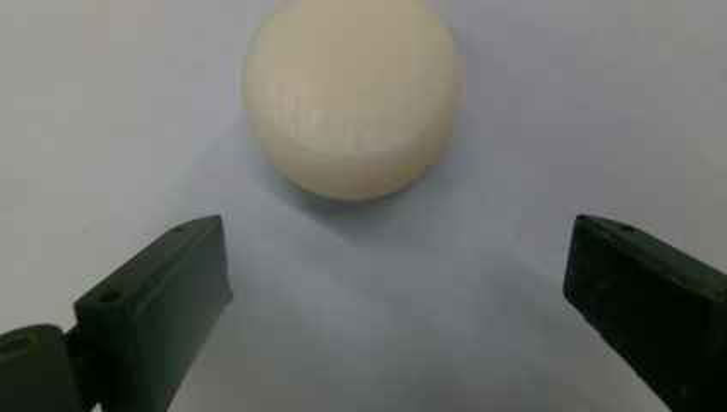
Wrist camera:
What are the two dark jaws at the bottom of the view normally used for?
Grasping and holding objects
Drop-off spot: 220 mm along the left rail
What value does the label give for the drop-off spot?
220 mm
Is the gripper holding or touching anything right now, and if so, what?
Nothing, it's empty
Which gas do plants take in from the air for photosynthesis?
Carbon dioxide
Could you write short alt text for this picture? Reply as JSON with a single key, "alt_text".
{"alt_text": "A smooth, rounded cream-colored object on a plain pale surface, with two dark gripper jaws open in front of it."}
At what distance from the camera does the round cream ball located at 352,95 appear, in millimeters?
~102 mm
